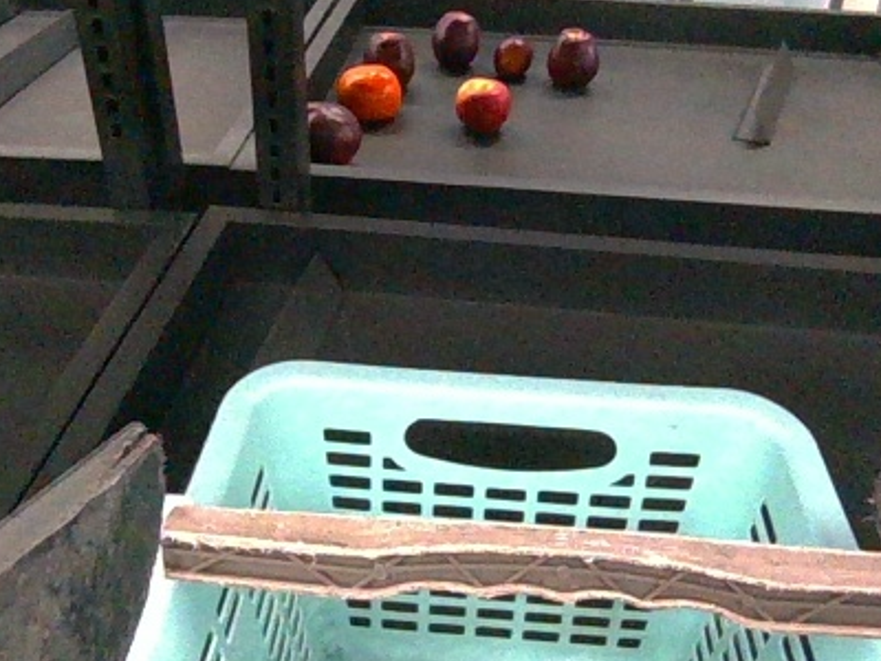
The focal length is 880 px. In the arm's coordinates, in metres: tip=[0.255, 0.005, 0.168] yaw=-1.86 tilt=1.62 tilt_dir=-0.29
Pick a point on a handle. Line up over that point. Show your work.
Handle: pixel (527, 565)
Where the gripper would land: below the picture
Offset right in the picture ≈ 0.016 m
Offset up in the picture ≈ 0.077 m
Picture right, in the arm's axes = (cos(yaw), sin(yaw)) = (cos(-1.86), sin(-1.86)) = (-0.285, -0.958)
Picture up, in the arm's axes = (-sin(yaw), cos(yaw)) = (0.958, -0.285)
Move = offset right × picture right + offset up × picture up = 0.016 × (-0.285, -0.958) + 0.077 × (0.958, -0.285) = (0.069, -0.037) m
New position = tip + move = (0.255, 0.005) + (0.069, -0.037) = (0.324, -0.032) m
Distance to move = √(0.069² + (-0.037)²) = 0.078 m
Lined up before the move (within 0.02 m)? 0.078 ≥ 0.02, so no
